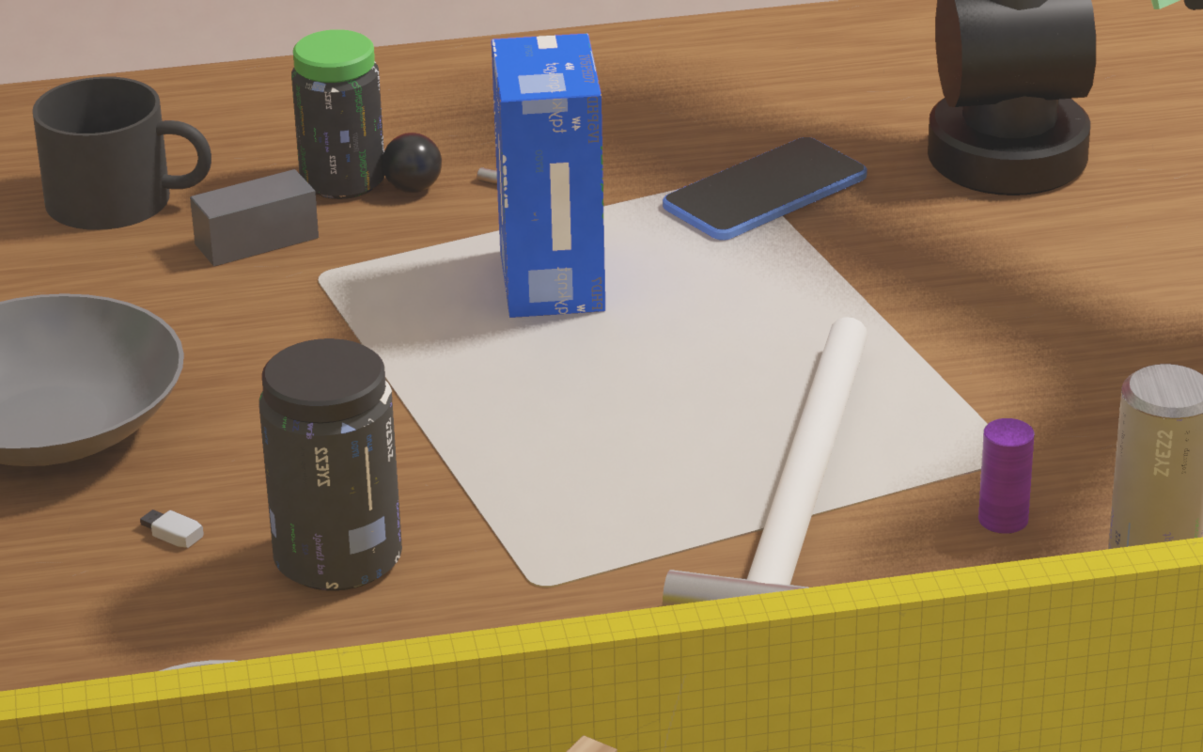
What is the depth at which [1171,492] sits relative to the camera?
1741 millimetres

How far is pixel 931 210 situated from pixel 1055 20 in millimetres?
157

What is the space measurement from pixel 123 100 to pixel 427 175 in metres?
0.227

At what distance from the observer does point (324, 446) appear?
5.738 feet

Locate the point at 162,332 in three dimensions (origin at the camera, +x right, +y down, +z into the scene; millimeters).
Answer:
(-282, -28, 1983)

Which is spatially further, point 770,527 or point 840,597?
point 770,527

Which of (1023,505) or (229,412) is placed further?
(229,412)

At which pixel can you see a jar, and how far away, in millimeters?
[337,113], 2161 millimeters

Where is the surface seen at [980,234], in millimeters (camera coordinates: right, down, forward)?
(263, -98, 2146)

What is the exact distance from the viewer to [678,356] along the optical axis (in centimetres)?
201.7

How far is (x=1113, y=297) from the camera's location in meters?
2.072

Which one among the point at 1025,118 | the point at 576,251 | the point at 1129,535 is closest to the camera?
the point at 1129,535

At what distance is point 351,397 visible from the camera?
1.742 meters

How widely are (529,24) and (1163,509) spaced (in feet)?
8.332

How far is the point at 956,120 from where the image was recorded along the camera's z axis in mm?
2213

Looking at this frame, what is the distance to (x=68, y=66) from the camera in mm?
4114

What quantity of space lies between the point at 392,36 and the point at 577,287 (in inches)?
85.49

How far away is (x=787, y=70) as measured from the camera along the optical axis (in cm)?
236.1

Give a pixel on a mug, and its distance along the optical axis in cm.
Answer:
(108, 152), 214.3 cm
